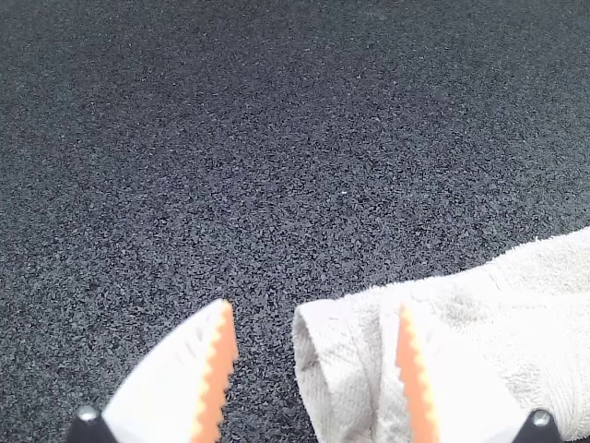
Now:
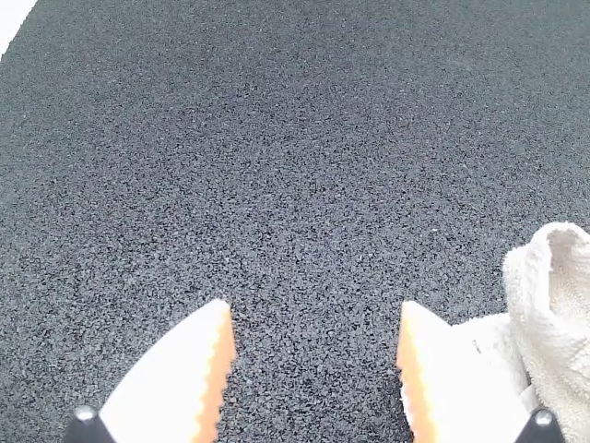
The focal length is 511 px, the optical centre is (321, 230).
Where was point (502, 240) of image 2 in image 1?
[425, 195]
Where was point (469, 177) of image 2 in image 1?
[383, 131]
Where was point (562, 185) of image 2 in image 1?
[495, 128]
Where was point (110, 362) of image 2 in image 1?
[23, 371]
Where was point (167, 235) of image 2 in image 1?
[67, 235]
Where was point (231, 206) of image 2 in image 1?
[127, 195]
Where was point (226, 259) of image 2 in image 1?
[122, 252]
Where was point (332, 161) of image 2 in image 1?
[229, 133]
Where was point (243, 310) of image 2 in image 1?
[141, 304]
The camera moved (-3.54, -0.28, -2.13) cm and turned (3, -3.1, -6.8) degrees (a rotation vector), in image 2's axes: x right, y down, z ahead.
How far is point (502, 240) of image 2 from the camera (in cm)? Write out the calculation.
Match in image 1: (425, 195)
Lens distortion: too large to triangulate
Depth by eye ≈ 26.9 cm
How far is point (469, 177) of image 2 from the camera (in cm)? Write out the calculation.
Match in image 1: (383, 131)
Lens distortion: too large to triangulate
Depth by eye ≈ 29.5 cm
